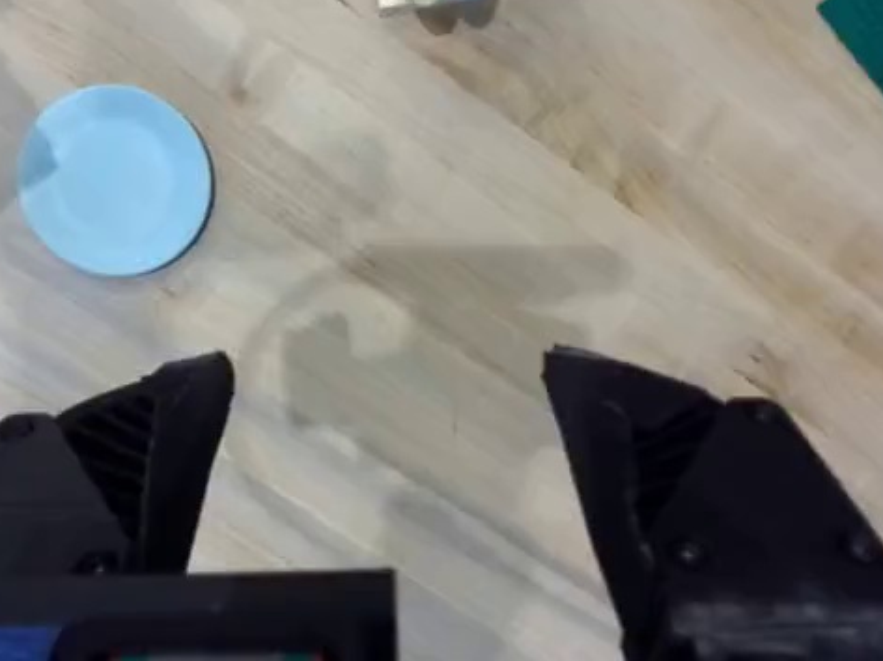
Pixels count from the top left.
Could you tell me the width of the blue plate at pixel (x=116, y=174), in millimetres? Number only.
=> 117
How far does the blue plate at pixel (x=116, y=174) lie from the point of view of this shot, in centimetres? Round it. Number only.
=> 42
